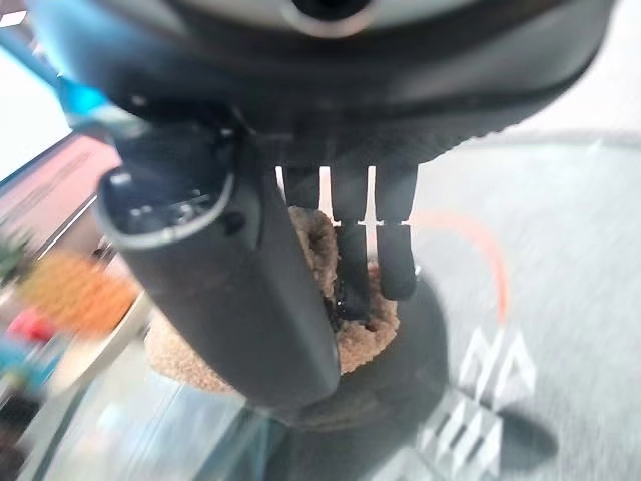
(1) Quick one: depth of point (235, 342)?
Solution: 7 centimeters
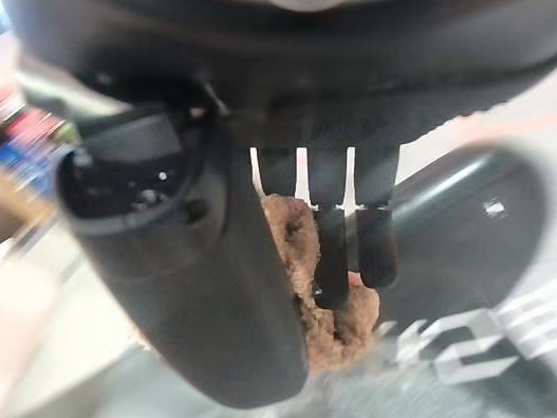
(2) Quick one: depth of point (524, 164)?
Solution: 17 centimeters
